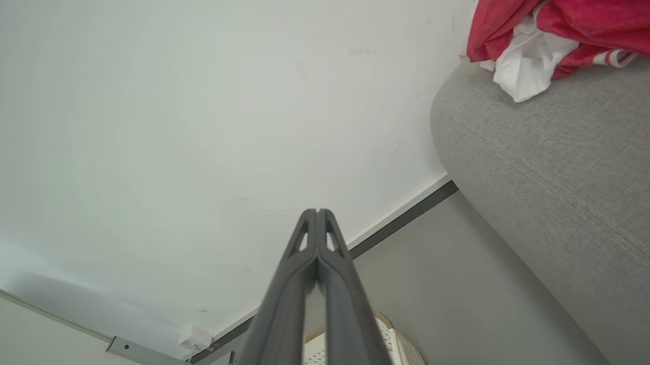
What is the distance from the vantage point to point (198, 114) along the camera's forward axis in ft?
1.834

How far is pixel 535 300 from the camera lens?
0.429m

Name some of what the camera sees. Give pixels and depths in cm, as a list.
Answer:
- seat [562,168]: 21.1 cm

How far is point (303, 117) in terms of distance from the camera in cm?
57.9

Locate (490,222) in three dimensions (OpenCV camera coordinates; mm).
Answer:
(242, 58, 379)

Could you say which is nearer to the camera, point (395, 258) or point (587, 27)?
point (587, 27)

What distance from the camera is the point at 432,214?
0.707m

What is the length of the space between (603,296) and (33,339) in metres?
1.112

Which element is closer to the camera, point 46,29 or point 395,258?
point 46,29

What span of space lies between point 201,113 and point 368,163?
0.390 metres

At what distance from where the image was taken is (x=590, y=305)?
199mm

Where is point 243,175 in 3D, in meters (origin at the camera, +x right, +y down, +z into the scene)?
(-0.201, -0.017, 0.637)

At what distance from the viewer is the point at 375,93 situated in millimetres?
565

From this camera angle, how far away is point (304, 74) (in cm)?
53.5

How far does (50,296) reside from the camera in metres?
0.811

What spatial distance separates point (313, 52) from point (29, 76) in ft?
1.860

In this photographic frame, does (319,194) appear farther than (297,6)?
Yes

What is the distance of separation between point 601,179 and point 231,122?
1.886 feet
